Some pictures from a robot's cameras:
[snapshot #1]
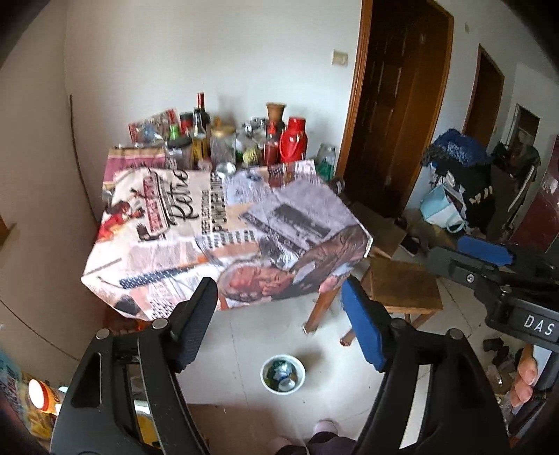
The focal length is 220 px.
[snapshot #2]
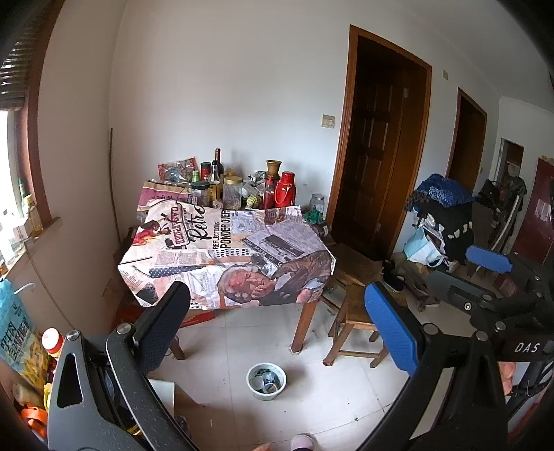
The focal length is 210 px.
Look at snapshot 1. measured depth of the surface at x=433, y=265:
116 millimeters.
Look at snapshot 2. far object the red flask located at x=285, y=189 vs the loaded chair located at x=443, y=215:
The loaded chair.
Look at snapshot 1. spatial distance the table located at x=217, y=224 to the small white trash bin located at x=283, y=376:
731 millimeters.
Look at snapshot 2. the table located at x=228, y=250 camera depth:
745 millimeters.
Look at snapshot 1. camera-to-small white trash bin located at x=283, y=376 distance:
780 millimeters.
